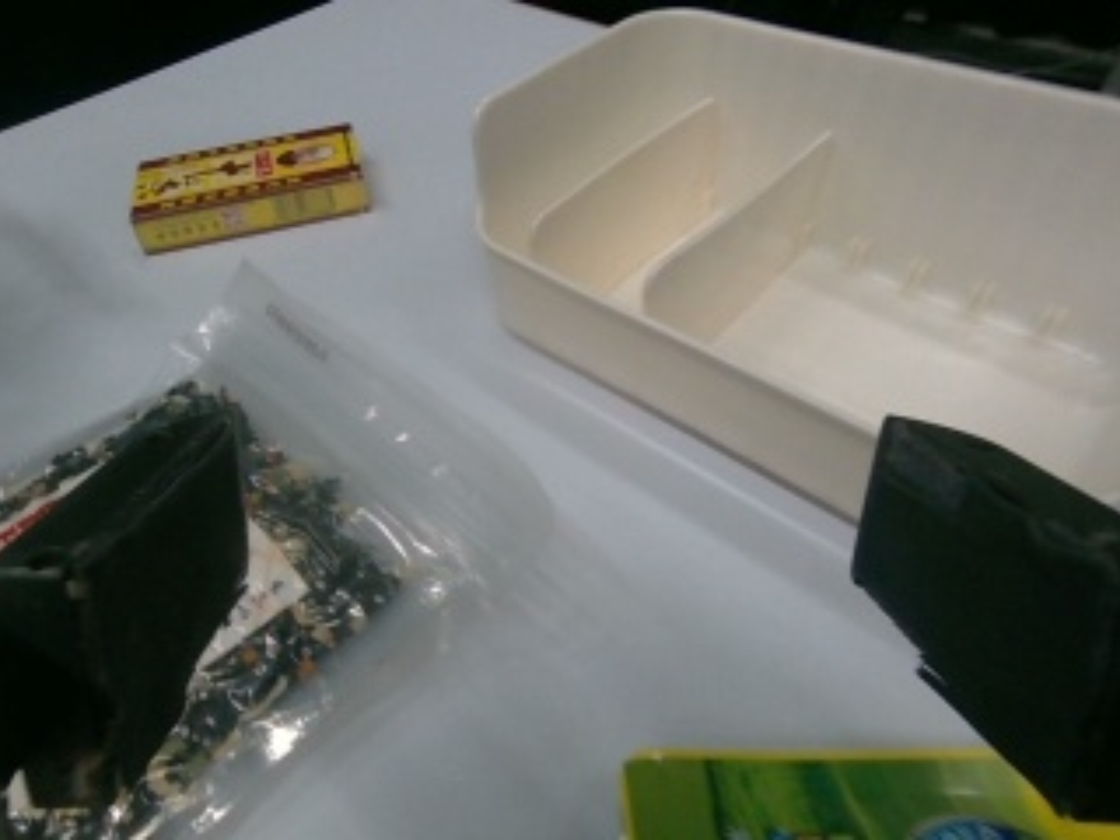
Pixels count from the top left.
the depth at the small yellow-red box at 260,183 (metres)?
Depth: 0.393 metres.
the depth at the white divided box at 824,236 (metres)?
Depth: 0.331 metres.
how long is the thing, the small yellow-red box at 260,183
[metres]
It measures roughly 0.119 metres.
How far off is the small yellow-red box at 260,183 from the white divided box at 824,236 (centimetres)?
I get 27.3 centimetres.
